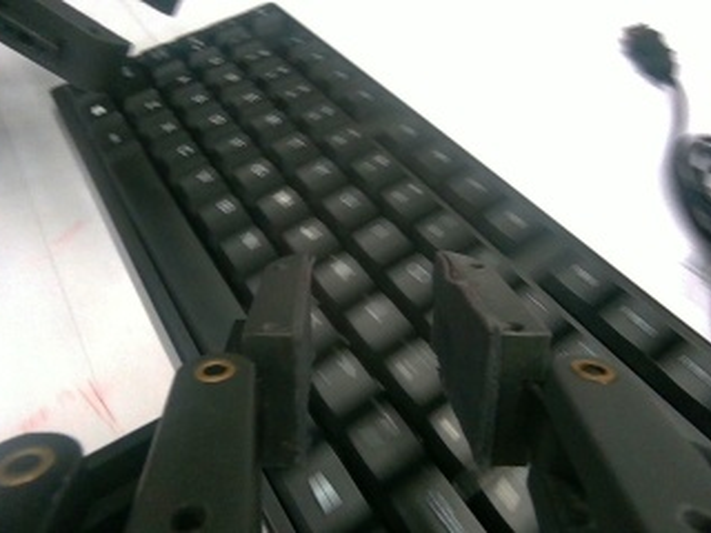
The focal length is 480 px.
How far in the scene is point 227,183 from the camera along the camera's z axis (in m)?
0.184

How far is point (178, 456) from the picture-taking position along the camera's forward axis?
0.055m

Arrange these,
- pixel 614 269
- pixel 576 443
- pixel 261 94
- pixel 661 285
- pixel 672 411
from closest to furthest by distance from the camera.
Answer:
1. pixel 576 443
2. pixel 672 411
3. pixel 614 269
4. pixel 661 285
5. pixel 261 94

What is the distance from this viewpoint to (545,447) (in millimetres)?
72

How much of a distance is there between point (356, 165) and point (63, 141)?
5.83 inches

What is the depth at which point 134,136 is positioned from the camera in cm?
19.7

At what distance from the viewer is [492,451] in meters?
0.078

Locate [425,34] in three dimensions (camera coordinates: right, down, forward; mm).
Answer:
(39, -130, 272)

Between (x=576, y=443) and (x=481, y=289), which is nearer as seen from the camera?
(x=576, y=443)

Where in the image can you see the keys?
(227, 143)

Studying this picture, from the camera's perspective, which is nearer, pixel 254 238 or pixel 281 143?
pixel 254 238

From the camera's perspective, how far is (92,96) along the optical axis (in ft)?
0.698

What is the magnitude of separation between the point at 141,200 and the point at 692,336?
0.601 feet

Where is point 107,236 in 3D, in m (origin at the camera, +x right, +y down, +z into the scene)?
(-0.099, -0.012, 0.188)

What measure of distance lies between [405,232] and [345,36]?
15.9 centimetres

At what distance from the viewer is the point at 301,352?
75mm

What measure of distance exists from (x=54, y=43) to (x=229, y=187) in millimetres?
80

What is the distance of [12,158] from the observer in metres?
0.215
